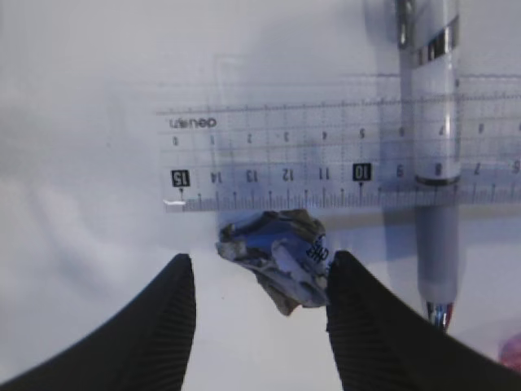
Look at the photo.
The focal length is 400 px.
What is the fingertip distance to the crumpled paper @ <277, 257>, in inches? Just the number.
0.3
